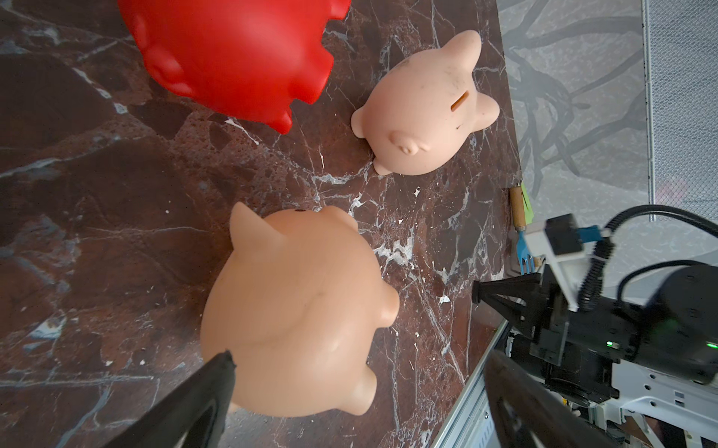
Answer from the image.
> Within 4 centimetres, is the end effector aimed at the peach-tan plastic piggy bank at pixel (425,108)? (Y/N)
N
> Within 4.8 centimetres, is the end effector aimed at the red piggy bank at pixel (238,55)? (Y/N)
N
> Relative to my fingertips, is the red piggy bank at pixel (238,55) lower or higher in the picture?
higher
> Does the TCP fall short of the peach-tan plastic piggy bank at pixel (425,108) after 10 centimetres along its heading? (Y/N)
Y
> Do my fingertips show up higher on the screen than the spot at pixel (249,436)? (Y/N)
Y
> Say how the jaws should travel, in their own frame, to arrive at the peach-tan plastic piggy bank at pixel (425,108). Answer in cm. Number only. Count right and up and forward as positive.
(5.5, 7.4, 16.0)
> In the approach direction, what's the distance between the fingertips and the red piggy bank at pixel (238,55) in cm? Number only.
7.8
